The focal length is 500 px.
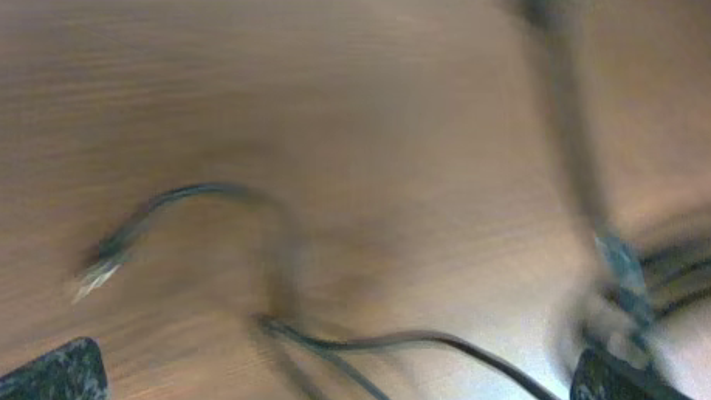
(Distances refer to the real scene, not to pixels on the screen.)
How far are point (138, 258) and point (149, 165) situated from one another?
0.063m

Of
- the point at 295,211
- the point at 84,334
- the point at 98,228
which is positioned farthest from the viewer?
the point at 295,211

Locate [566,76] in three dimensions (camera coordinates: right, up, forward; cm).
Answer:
(21.1, 12.3, 50.4)

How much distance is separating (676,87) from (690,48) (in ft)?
0.249

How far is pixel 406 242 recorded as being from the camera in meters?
0.381

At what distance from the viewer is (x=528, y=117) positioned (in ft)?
1.536

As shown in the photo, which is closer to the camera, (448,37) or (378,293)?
(378,293)

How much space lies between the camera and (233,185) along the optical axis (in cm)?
34.8

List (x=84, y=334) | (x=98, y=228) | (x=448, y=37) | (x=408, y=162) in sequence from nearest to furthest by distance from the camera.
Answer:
(x=84, y=334)
(x=98, y=228)
(x=408, y=162)
(x=448, y=37)

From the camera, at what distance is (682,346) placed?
1.473ft

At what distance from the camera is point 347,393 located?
0.331 metres

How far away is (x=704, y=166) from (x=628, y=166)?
11.4cm

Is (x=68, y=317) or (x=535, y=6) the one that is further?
(x=535, y=6)

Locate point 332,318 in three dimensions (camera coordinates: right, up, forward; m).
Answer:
(-0.016, -0.081, 0.343)

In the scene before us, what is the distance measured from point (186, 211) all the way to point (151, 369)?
0.327 ft

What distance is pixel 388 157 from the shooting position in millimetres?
399

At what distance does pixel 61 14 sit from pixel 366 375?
32.5cm

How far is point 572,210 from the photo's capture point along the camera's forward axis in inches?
17.77

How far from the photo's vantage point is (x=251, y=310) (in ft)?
1.068

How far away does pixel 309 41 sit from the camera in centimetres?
40.8

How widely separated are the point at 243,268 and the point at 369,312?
9.2 cm

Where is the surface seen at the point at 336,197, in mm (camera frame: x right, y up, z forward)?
(-14, 2, 372)

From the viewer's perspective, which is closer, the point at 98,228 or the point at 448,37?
the point at 98,228
